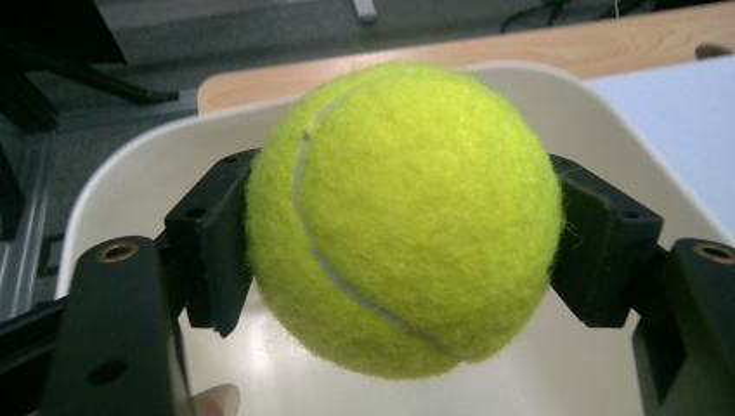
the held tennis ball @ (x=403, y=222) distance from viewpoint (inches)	2.0
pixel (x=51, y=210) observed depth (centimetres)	104.1
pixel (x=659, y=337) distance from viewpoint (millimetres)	67
